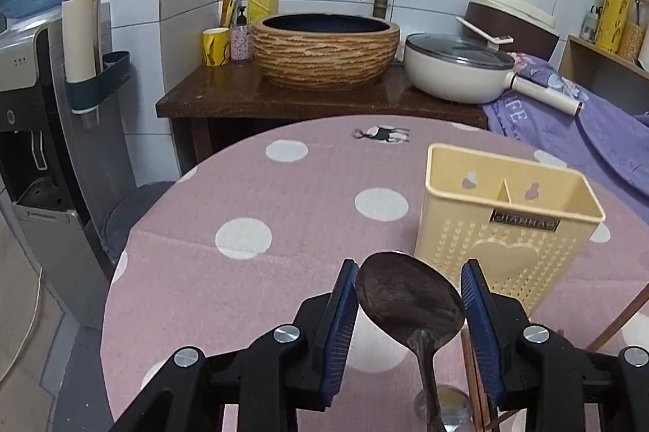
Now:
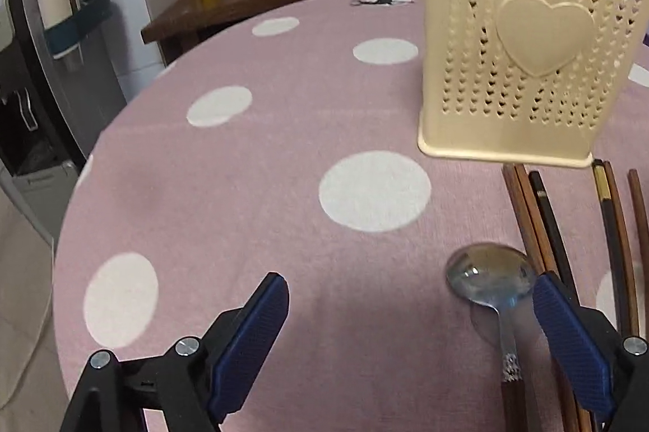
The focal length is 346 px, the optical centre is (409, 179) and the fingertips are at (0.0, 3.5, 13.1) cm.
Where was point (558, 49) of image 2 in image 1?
[510, 266]
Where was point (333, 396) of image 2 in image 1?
out of view
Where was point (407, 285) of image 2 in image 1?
[389, 407]
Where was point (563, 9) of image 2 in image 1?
[516, 248]
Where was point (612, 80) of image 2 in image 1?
[547, 282]
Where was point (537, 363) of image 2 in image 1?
out of view
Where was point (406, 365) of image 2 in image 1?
out of view
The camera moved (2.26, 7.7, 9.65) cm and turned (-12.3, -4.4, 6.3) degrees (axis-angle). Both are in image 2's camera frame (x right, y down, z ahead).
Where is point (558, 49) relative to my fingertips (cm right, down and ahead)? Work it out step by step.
In image 1: (510, 266)
Lens distortion: too large to triangulate
Depth ≈ 17.1 cm
Right of the camera ≈ 8.4 cm
Down from the camera ≈ -7.3 cm
Offset = (right, down, depth) - fingertips = (8.4, -7.3, 17.1) - (0.0, 3.5, 13.1) = (8.4, -10.8, 4.0) cm
Would closing now pinch that exact spot? no
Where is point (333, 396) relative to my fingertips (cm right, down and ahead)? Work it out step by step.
In image 1: out of view, so can't triangulate
Depth ≈ 13.0 cm
Right of the camera ≈ -3.4 cm
Down from the camera ≈ 9.7 cm
Offset = (right, down, depth) - fingertips = (-3.4, 9.7, 13.0) - (0.0, 3.5, 13.1) = (-3.4, 6.2, -0.1) cm
Would closing now pinch that exact spot? no
